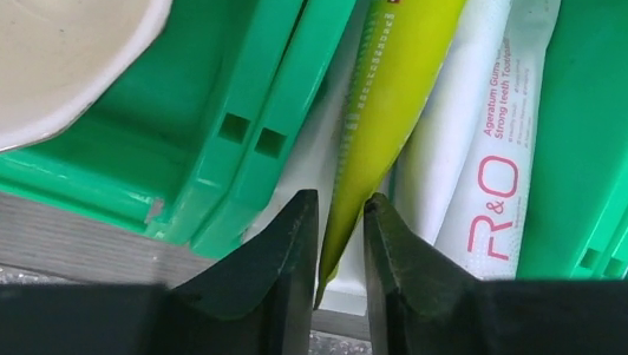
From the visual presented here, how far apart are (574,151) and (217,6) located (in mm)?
140

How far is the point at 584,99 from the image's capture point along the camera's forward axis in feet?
0.573

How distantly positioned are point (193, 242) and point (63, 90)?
0.307 ft

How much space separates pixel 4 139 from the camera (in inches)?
3.42

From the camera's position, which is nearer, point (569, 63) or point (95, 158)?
point (95, 158)

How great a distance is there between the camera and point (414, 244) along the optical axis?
0.331 feet

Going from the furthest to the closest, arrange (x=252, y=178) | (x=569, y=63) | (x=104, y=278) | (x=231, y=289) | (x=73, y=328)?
1. (x=104, y=278)
2. (x=569, y=63)
3. (x=252, y=178)
4. (x=231, y=289)
5. (x=73, y=328)

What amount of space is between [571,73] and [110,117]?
17.5cm

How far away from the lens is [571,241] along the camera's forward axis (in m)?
0.162

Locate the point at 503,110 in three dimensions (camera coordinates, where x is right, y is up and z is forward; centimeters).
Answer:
(6.8, 2.4, 17.8)

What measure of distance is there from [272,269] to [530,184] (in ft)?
0.426

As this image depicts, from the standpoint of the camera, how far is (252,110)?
0.129m

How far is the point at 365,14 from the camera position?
0.469 feet

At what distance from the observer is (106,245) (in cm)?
21.5

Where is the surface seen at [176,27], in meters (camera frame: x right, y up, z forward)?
(-0.051, 0.057, 0.192)

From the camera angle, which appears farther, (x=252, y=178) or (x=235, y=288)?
(x=252, y=178)

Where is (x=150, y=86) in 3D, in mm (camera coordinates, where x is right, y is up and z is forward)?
(-62, 35, 197)

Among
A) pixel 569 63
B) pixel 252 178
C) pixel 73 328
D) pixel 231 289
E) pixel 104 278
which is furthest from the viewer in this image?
pixel 104 278

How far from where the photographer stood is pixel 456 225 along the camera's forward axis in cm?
17.2

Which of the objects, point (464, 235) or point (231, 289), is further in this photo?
point (464, 235)

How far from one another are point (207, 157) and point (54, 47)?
0.083 meters

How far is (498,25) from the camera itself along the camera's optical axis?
0.159 meters

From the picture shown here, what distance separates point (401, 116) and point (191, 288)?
0.073 m
